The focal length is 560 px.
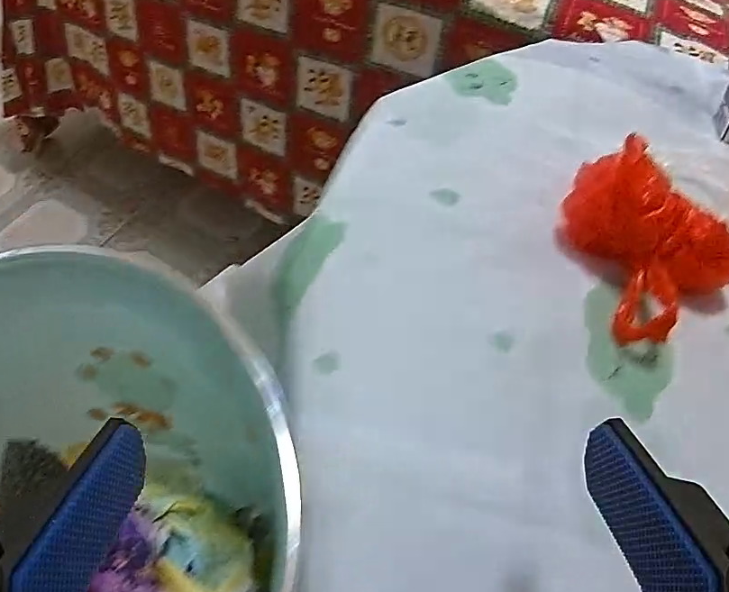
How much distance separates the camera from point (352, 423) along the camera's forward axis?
0.173m

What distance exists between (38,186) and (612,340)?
50.01 inches

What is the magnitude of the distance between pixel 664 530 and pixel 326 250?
0.169 metres

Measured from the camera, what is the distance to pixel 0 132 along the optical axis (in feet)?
4.086

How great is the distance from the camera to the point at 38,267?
218 millimetres

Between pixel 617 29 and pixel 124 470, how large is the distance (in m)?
0.546

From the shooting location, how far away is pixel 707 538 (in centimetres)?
6.7

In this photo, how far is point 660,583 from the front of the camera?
0.241 ft

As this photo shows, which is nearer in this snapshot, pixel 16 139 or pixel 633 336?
pixel 633 336

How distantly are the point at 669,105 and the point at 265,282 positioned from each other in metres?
0.303

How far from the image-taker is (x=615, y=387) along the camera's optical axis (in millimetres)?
195

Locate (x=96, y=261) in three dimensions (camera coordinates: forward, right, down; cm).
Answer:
(21.6, -11.3, -1.4)

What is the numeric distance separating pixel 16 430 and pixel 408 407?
0.235 m

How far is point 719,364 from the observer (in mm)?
205

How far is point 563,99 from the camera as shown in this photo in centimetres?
31.0

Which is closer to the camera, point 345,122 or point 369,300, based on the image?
point 369,300

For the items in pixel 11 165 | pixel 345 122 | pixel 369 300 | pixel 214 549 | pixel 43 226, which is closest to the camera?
pixel 369 300

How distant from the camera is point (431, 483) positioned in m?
0.162

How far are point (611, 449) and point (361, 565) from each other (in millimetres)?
81

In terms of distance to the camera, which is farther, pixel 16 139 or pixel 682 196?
pixel 16 139

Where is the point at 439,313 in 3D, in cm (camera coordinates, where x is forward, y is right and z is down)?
(20.5, 2.8, 0.6)

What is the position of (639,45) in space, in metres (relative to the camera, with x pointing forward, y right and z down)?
(0.388, 0.229, -0.206)

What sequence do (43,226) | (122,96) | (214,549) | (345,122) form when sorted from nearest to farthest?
1. (214,549)
2. (345,122)
3. (122,96)
4. (43,226)
